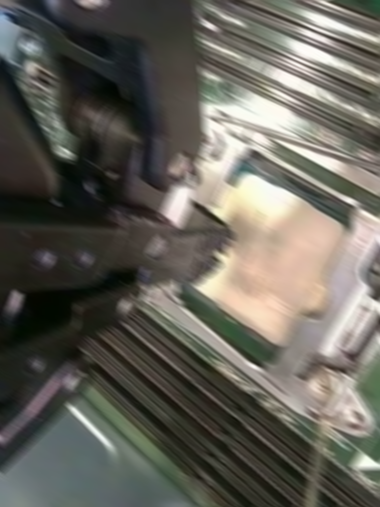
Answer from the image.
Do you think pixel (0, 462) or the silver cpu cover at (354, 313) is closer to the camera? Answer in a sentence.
Pretty sure it's pixel (0, 462).
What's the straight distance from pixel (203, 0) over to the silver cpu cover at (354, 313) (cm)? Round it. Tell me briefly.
11 cm
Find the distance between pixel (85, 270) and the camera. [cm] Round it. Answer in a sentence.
The depth is 9 cm.
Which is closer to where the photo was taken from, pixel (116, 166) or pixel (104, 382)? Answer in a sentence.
That's pixel (116, 166).
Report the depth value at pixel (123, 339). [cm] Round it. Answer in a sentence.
Its depth is about 20 cm.
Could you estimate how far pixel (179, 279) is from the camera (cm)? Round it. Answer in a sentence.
Pixel (179, 279) sits about 15 cm away.
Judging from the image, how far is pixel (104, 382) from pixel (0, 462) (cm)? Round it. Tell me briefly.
~10 cm
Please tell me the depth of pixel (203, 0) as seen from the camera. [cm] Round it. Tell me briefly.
Looks like 17 cm.
